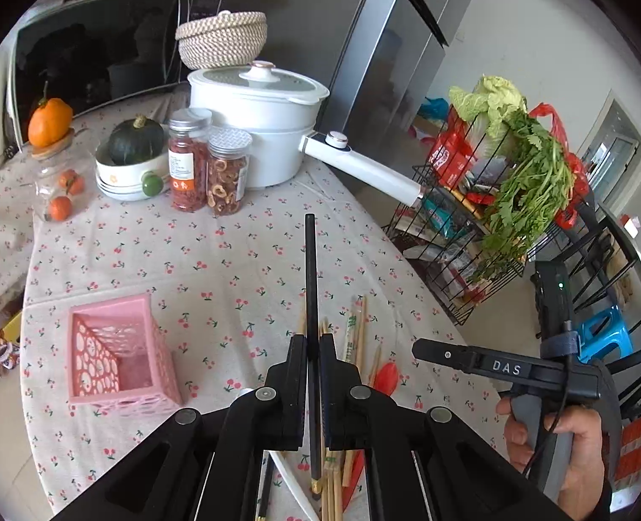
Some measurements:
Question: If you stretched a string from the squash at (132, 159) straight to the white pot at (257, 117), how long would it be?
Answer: 7.8 inches

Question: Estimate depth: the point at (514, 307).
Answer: 41.4 inches

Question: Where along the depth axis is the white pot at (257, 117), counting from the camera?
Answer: 12.3 inches

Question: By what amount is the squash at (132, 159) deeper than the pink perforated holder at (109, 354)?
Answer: 4.6 inches

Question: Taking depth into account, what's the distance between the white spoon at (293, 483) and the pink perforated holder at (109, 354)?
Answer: 8.5 inches

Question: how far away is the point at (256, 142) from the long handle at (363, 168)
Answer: 6.6 inches

